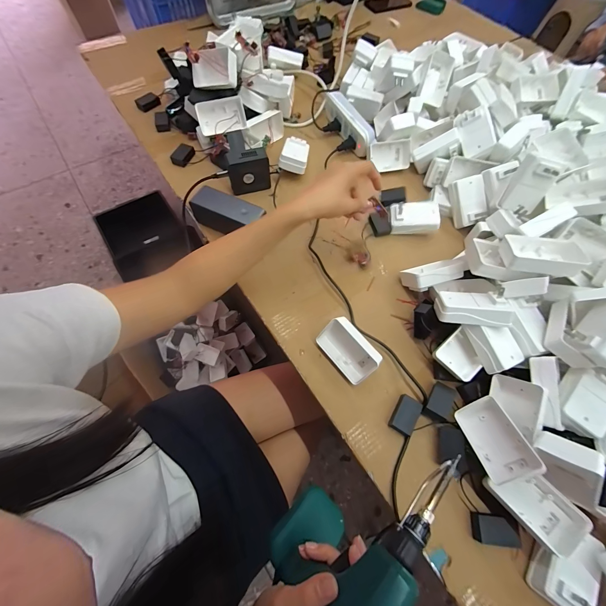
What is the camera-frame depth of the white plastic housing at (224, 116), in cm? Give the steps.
Edge pixels: (197, 121), (244, 110)
Real span across the view ≈ 9.4 cm
Span in the image = sqrt((244 - 197)^2 + (121 - 110)^2) = 48 px
Focal length ≈ 270 px
Depth = focal length * real span / span in the image = 270 * 9.4 / 48 = 52.9 cm
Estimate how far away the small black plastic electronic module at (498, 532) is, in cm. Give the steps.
Edge pixels: (471, 528), (518, 534)
Real span across the view ≈ 5.8 cm
Span in the image = sqrt((518 - 471)^2 + (534 - 528)^2) = 47 px
Depth = focal length * real span / span in the image = 270 * 5.8 / 47 = 33.3 cm
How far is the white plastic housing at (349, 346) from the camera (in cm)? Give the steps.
Edge pixels: (325, 326), (371, 374)
Real span across the view ≈ 9.8 cm
Span in the image = sqrt((371 - 325)^2 + (374 - 326)^2) = 66 px
Depth = focal length * real span / span in the image = 270 * 9.8 / 66 = 40.1 cm
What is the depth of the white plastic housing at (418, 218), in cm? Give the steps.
Edge pixels: (389, 220), (440, 216)
Real span across the view ≈ 9.5 cm
Span in the image = sqrt((440 - 389)^2 + (220 - 216)^2) = 51 px
Depth = focal length * real span / span in the image = 270 * 9.5 / 51 = 50.3 cm
